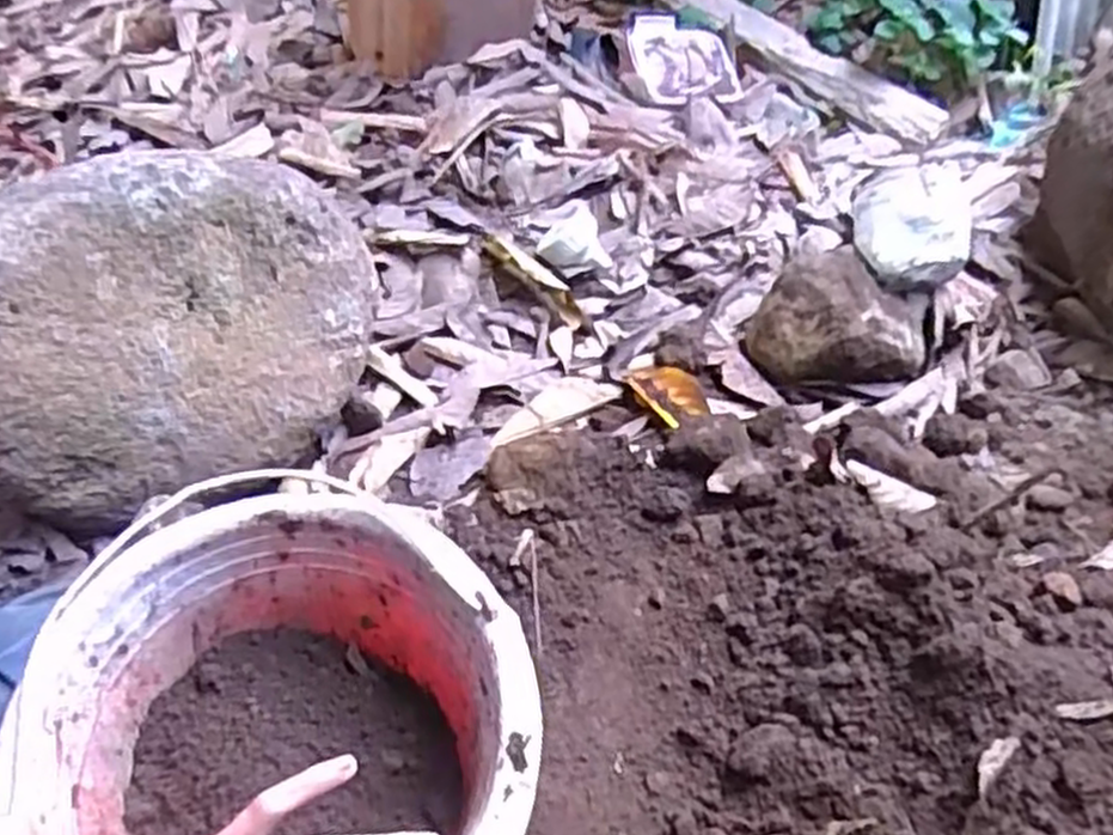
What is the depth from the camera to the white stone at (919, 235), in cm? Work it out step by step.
Opposite edges: (911, 166), (911, 292)
Physical size across the view ≈ 11.7 cm
Apparent size = 292 - 166 = 126 px
Focal length ≈ 940 px
Distance = focal length × physical size / apparent size = 940 × 11.7 / 126 = 87.3 cm
